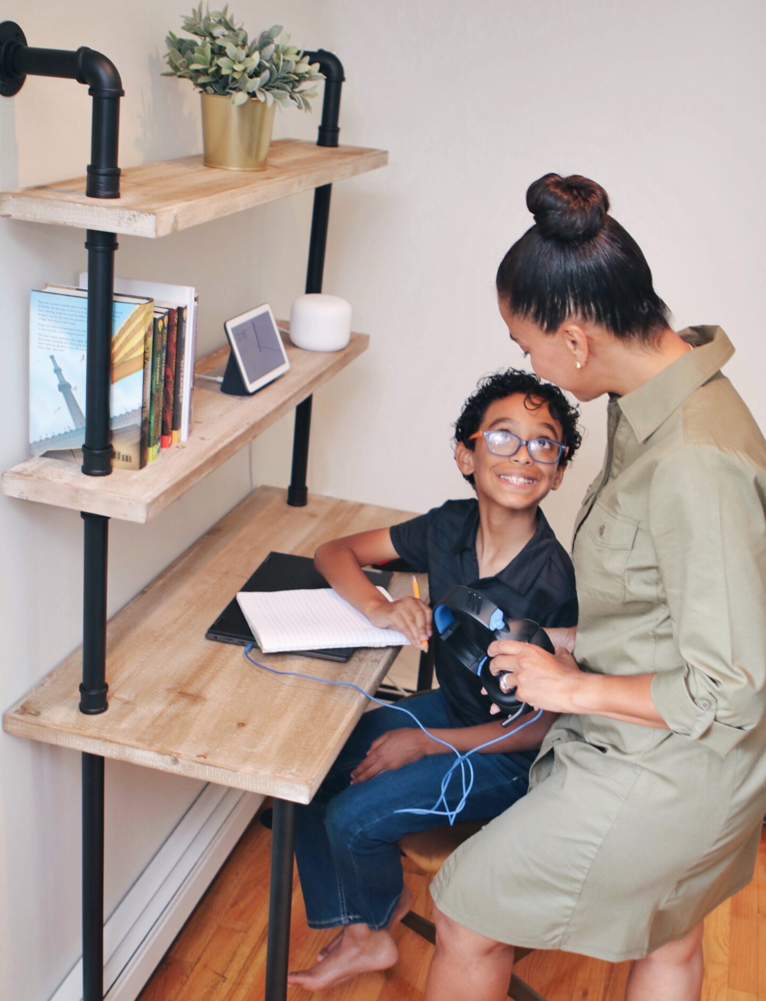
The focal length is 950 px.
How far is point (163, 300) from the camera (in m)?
1.394
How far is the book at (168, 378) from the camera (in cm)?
141.4
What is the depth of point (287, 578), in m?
1.928
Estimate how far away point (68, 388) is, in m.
1.301
